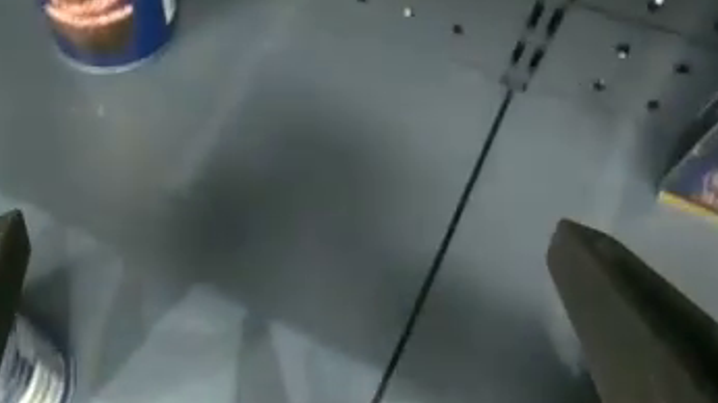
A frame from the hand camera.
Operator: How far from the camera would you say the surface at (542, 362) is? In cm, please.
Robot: ~29cm.
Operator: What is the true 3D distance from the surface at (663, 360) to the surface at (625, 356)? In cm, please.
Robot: ~1cm.
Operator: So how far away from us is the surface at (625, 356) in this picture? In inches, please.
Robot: ~4in.
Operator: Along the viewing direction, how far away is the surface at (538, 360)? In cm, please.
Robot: ~29cm.
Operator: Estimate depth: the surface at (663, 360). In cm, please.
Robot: ~10cm.
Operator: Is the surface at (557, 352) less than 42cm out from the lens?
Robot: Yes.
